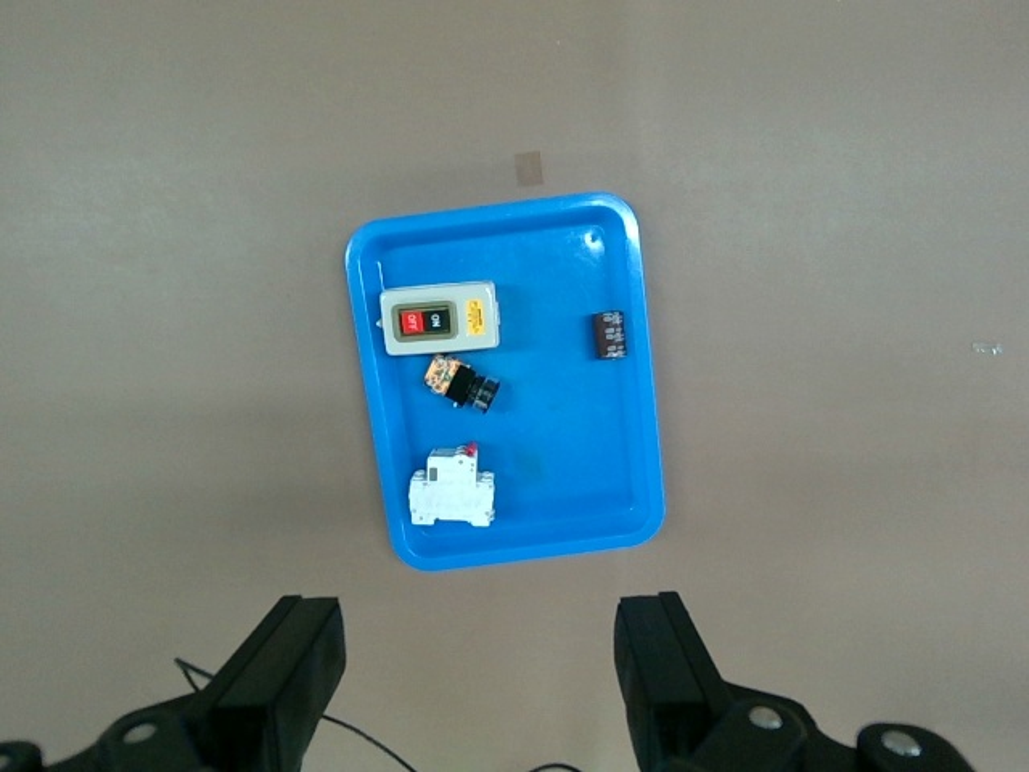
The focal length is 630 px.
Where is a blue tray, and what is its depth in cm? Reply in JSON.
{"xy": [566, 438], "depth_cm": 61.3}
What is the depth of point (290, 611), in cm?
17.9
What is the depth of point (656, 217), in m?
0.578
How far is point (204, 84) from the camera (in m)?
0.555
